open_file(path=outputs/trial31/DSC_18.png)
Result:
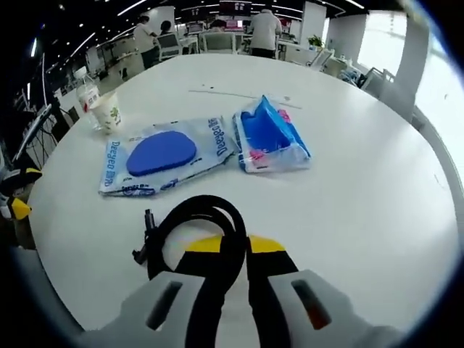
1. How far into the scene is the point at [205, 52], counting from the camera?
approx. 164.7 centimeters
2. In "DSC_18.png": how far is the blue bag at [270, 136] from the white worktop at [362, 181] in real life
approx. 18.1 centimeters
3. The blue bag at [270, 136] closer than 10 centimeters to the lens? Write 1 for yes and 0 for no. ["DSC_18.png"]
0
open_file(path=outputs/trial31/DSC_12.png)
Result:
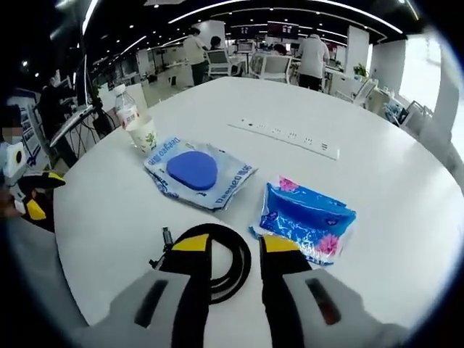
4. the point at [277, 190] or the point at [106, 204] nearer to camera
the point at [277, 190]
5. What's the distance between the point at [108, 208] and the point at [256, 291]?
approx. 29.4 centimeters
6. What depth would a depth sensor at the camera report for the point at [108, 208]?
approx. 22.0 centimeters
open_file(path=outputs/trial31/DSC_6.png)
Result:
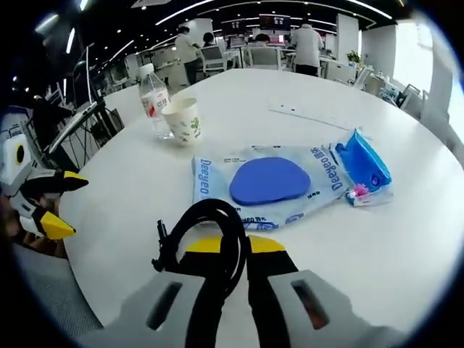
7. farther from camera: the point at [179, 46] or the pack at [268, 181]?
the point at [179, 46]
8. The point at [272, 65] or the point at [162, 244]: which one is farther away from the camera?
the point at [272, 65]
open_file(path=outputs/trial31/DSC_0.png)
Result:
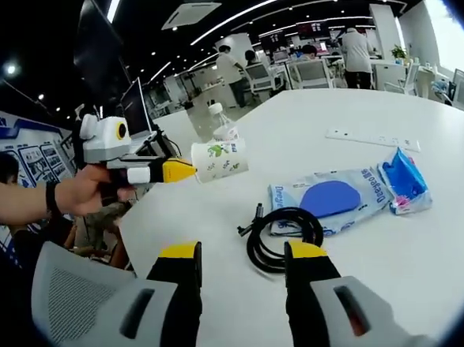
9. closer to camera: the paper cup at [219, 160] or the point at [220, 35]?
the paper cup at [219, 160]
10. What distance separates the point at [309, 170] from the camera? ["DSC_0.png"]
approx. 33.3 centimeters
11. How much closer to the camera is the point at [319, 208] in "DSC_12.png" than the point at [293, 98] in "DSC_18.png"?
17.9 centimeters
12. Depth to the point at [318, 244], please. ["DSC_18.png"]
approx. 14.0 centimeters
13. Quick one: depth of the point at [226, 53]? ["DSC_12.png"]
approx. 205.0 centimeters
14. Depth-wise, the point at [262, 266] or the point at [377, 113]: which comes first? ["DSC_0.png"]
the point at [262, 266]
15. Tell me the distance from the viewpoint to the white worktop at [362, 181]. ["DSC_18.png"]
approx. 19.3 centimeters
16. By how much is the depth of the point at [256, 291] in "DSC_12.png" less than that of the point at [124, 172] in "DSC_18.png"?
4.9 centimeters
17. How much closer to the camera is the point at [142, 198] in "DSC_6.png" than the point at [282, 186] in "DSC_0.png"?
9.9 centimeters
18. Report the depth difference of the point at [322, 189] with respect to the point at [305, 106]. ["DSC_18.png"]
approx. -13.8 centimeters
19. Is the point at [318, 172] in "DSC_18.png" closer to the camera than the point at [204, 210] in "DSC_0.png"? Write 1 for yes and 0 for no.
1
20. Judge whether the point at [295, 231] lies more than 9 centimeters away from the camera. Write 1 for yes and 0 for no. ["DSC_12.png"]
1
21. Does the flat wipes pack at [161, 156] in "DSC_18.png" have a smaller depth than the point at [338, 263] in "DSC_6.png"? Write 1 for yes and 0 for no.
0
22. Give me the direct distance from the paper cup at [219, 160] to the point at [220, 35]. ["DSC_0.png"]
approx. 601.5 centimeters
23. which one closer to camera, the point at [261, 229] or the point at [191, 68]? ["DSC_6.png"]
the point at [261, 229]
